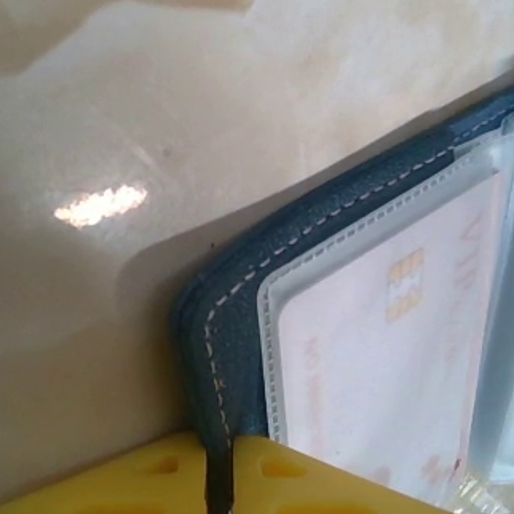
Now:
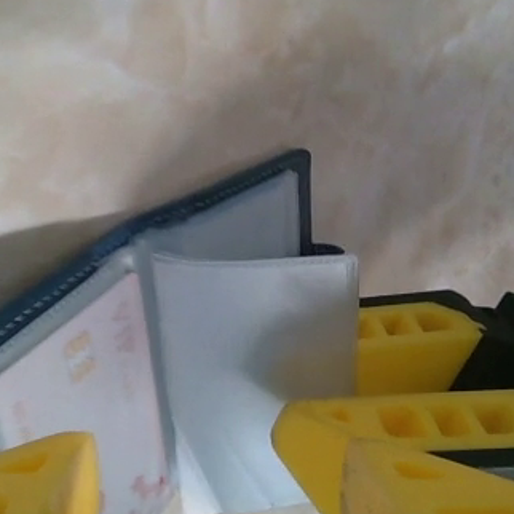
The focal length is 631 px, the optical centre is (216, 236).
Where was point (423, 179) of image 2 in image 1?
out of view
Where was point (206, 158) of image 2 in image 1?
out of view
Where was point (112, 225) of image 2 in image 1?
[508, 74]
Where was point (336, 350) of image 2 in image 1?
out of view
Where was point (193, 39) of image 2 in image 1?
out of view
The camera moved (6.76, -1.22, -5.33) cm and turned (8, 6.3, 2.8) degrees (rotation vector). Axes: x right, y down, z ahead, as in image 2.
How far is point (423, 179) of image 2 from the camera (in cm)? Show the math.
In image 1: out of view, so can't triangulate
Estimated depth ≈ 31.4 cm
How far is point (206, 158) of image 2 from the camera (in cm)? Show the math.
In image 1: out of view, so can't triangulate
Estimated depth ≈ 19.5 cm
